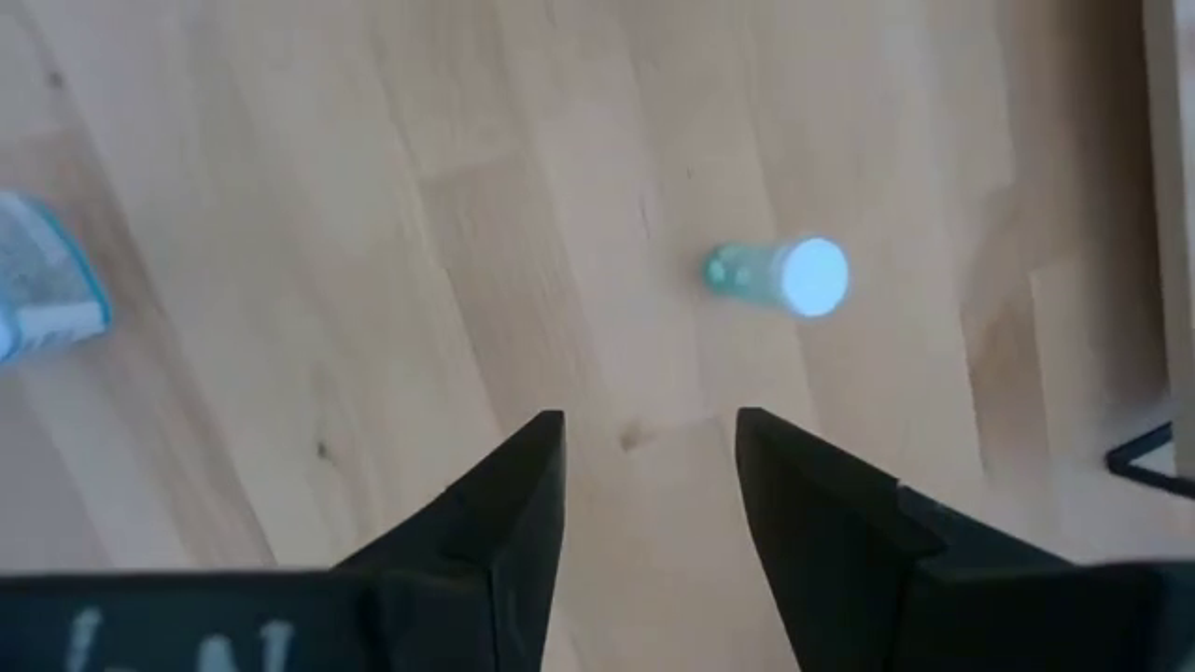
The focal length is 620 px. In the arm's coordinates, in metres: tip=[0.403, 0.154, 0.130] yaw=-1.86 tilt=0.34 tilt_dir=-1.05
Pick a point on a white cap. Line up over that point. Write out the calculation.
White cap: pixel (815, 273)
Spot straight below the gripper: (536, 342)
Error right in the image ~ 0.084 m
Error up in the image ~ 0.028 m
Image right, in the arm's axes = (cos(yaw), sin(yaw)) = (cos(-1.86), sin(-1.86)) = (-0.285, -0.958)
Image up, in the arm's axes = (-sin(yaw), cos(yaw)) = (0.958, -0.285)
Move = error right * image right + error up * image up = 0.084 * (-0.285, -0.958) + 0.028 * (0.958, -0.285) = (0.003, -0.088) m
Goal = tip + move = (0.403, 0.154) + (0.003, -0.088) = (0.406, 0.066) m
Distance to move = sqrt(0.003**2 + (-0.088)**2) = 0.088 m
Lined up before the move (within 0.02 m)? 0.088 >= 0.02, so no
